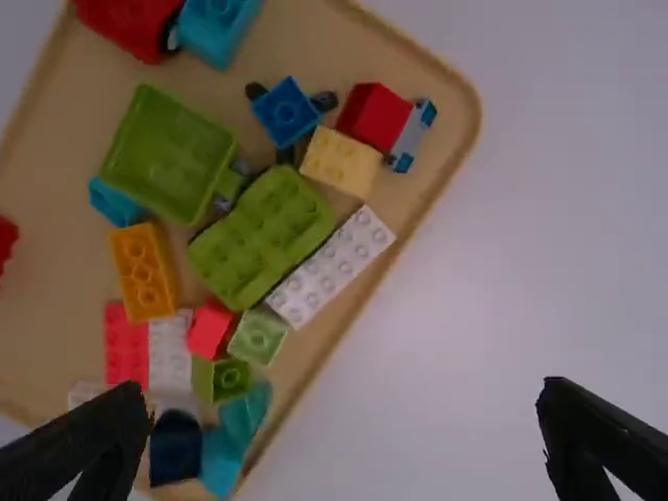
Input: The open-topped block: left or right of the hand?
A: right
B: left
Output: B
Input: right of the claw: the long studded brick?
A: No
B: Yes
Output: A
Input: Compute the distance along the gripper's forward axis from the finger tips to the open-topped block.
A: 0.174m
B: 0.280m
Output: A
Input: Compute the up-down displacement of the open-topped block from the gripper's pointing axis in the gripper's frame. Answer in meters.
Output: 0.019m up
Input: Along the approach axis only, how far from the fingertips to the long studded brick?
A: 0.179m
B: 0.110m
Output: A
